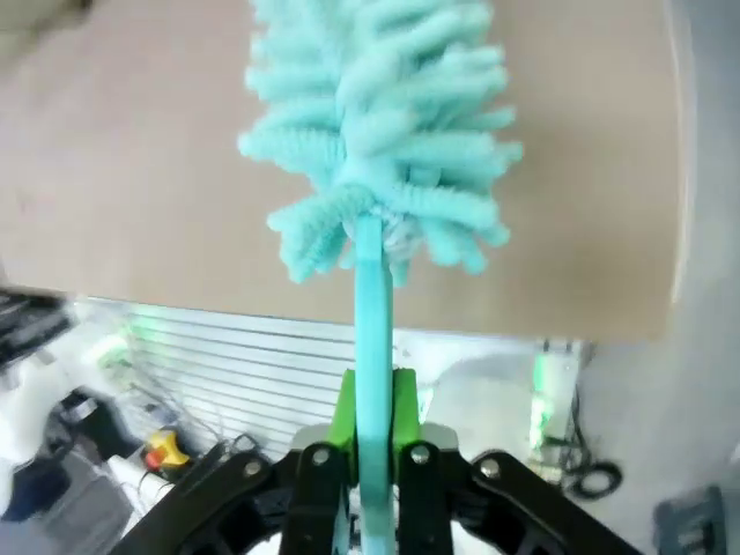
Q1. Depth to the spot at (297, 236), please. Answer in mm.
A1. Approximately 105 mm.

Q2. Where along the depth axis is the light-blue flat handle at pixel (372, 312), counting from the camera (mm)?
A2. Approximately 106 mm.

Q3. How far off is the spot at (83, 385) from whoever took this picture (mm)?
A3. Approximately 734 mm.

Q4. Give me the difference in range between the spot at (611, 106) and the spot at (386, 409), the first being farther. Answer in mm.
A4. Approximately 149 mm.

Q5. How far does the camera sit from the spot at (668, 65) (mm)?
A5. Approximately 225 mm.

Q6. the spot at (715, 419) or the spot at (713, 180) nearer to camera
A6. The spot at (713, 180).

